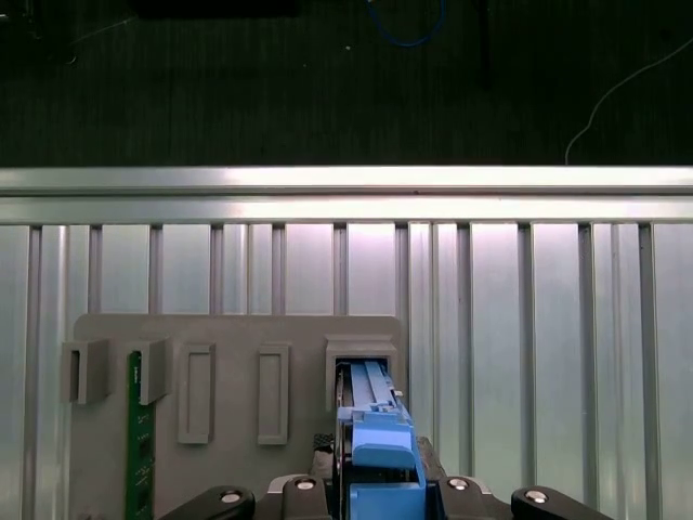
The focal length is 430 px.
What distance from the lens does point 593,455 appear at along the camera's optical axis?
27.1 centimetres

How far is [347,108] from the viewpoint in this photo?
1.062 meters

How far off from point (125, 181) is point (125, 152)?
0.907m

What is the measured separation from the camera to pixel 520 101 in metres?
1.075

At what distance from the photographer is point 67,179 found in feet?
0.896

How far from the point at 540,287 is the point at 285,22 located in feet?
3.435

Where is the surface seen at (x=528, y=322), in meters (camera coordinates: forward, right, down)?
(0.276, 0.118, 0.037)

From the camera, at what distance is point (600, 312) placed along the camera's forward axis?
0.275 meters

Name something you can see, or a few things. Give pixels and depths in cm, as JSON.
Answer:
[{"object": "green memory board", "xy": [133, 434], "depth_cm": 24.2}]

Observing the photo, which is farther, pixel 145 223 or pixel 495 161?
pixel 495 161

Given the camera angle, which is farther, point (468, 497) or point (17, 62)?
point (17, 62)

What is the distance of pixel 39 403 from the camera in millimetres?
269

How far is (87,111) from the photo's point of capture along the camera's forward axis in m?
1.058

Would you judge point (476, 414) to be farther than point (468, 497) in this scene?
Yes

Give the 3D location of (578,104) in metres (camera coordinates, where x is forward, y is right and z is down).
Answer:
(1.080, 0.590, -0.409)

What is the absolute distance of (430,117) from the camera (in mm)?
1066

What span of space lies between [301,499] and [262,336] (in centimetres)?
17.0

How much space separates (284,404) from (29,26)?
1282mm
